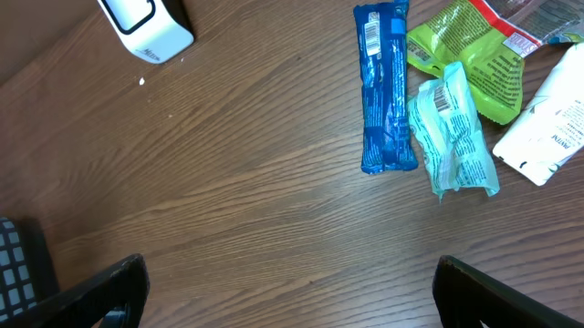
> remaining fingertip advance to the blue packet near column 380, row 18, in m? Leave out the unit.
0.286
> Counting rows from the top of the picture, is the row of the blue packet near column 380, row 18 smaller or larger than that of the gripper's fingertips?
smaller
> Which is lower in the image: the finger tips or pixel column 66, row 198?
the finger tips
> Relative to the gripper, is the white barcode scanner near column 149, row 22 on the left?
yes
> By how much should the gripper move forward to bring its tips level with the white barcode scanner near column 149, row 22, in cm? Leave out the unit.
36.8
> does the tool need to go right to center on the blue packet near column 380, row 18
yes
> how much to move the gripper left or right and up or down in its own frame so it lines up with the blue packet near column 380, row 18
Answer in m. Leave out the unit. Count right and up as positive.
[0.097, 0.081]
